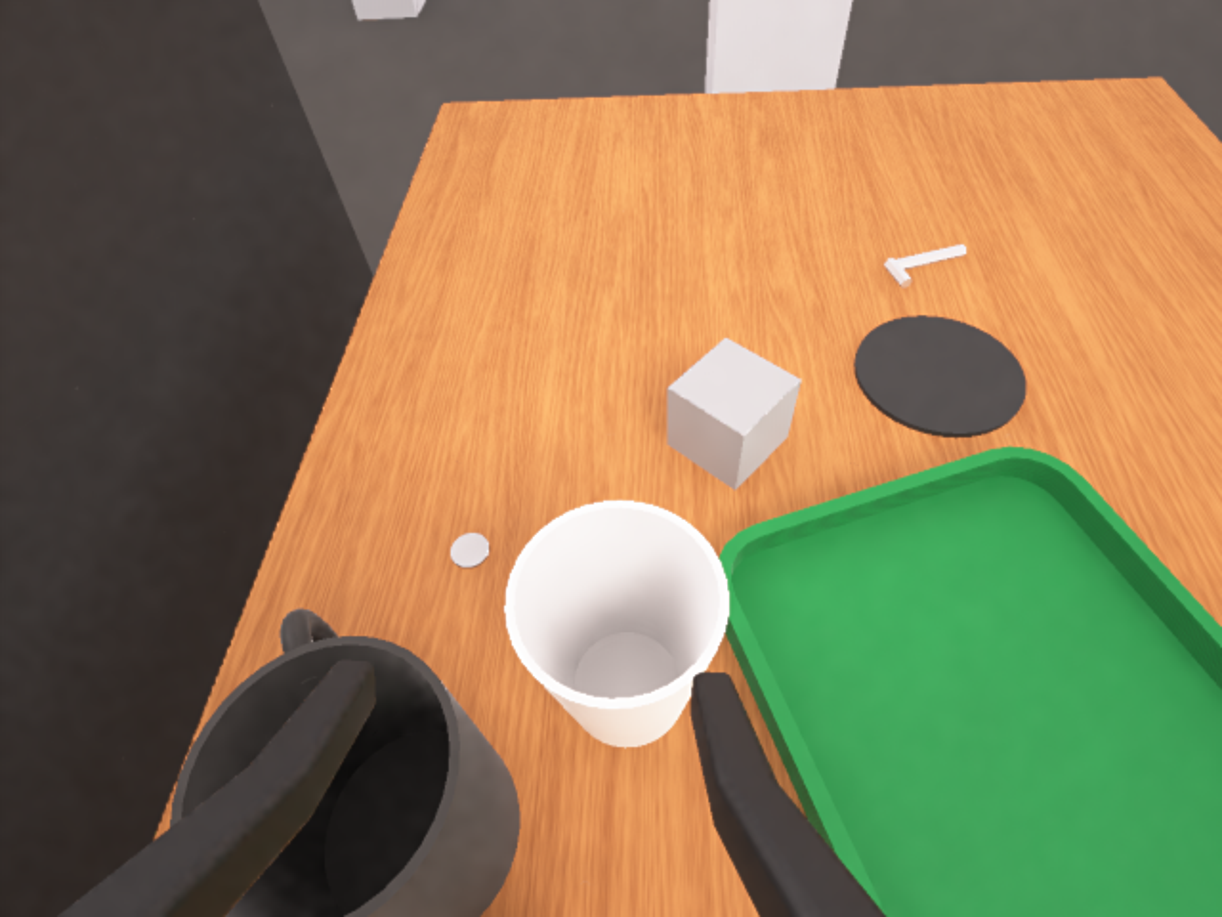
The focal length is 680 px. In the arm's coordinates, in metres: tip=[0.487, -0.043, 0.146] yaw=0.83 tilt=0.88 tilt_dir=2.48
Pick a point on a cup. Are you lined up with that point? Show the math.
Cup: at (617, 616)
Where the gripper would land if lowered vertically: (603, 840)
Error right in the picture: about 0.006 m
Error up in the picture: about 0.088 m
Picture right, in the arm's axes = (cos(yaw), sin(yaw)) = (cos(0.83), sin(0.83)) = (0.675, 0.738)
Picture up, in the arm's axes = (-sin(yaw), cos(yaw)) = (-0.738, 0.675)
Move = error right * picture right + error up * picture up = 0.006 * (0.675, 0.738) + 0.088 * (-0.738, 0.675) = (-0.061, 0.064) m
Target = tip + move = (0.487, -0.043) + (-0.061, 0.064) = (0.426, 0.021) m
Length of the move = sqrt((-0.061)^2 + 0.064^2) = 0.088 m
Lined up (within 0.02 m)? 0.088 >= 0.02, so no
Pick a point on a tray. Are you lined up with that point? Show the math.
Tray: at (990, 694)
Where the gripper would land if lowered vertically: (603, 840)
Error right in the picture: about 0.169 m
Error up in the picture: about 0.058 m
Picture right, in the arm's axes = (cos(yaw), sin(yaw)) = (cos(0.83), sin(0.83)) = (0.675, 0.738)
Picture up, in the arm's axes = (-sin(yaw), cos(yaw)) = (-0.738, 0.675)
Move = error right * picture right + error up * picture up = 0.169 * (0.675, 0.738) + 0.058 * (-0.738, 0.675) = (0.071, 0.164) m
Target = tip + move = (0.487, -0.043) + (0.071, 0.164) = (0.558, 0.121) m
Length of the move = sqrt(0.071^2 + 0.164^2) = 0.179 m
Lined up (within 0.02 m)? 0.179 >= 0.02, so no
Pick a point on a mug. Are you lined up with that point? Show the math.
Mug: at (369, 789)
Where the gripper would land if lowered vertically: (603, 840)
Error right in the picture: about -0.099 m
Error up in the picture: about 0.016 m
Picture right, in the arm's axes = (cos(yaw), sin(yaw)) = (cos(0.83), sin(0.83)) = (0.675, 0.738)
Picture up, in the arm's axes = (-sin(yaw), cos(yaw)) = (-0.738, 0.675)
Move = error right * picture right + error up * picture up = -0.099 * (0.675, 0.738) + 0.016 * (-0.738, 0.675) = (-0.079, -0.062) m
Target = tip + move = (0.487, -0.043) + (-0.079, -0.062) = (0.408, -0.105) m
Length of the move = sqrt((-0.079)^2 + (-0.062)^2) = 0.100 m
Lined up (within 0.02 m)? 0.100 >= 0.02, so no
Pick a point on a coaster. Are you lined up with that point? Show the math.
Coaster: at (940, 377)
Where the gripper would land if lowered vertically: (603, 840)
Error right in the picture: about 0.196 m
Error up in the picture: about 0.245 m
Picture right, in the arm's axes = (cos(yaw), sin(yaw)) = (cos(0.83), sin(0.83)) = (0.675, 0.738)
Picture up, in the arm's axes = (-sin(yaw), cos(yaw)) = (-0.738, 0.675)
Move = error right * picture right + error up * picture up = 0.196 * (0.675, 0.738) + 0.245 * (-0.738, 0.675) = (-0.049, 0.310) m
Target = tip + move = (0.487, -0.043) + (-0.049, 0.310) = (0.438, 0.267) m
Length of the move = sqrt((-0.049)^2 + 0.310^2) = 0.314 m
Lined up (within 0.02 m)? 0.314 >= 0.02, so no
